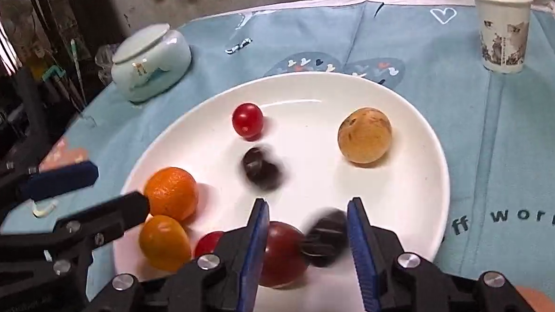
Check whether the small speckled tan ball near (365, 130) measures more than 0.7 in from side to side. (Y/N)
Y
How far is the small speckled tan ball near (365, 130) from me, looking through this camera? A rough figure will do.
8 in
